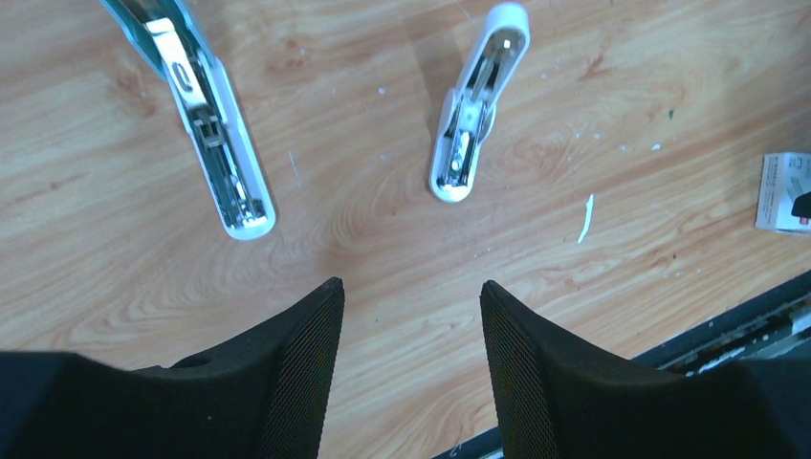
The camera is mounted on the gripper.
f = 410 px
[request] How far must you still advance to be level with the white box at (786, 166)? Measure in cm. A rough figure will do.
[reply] 15 centimetres
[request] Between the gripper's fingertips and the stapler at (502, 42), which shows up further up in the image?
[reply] the stapler at (502, 42)
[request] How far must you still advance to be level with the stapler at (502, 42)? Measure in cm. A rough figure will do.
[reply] 12 centimetres
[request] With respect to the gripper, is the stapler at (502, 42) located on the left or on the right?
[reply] right
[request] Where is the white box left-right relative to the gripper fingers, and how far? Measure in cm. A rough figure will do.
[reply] right: 27 centimetres
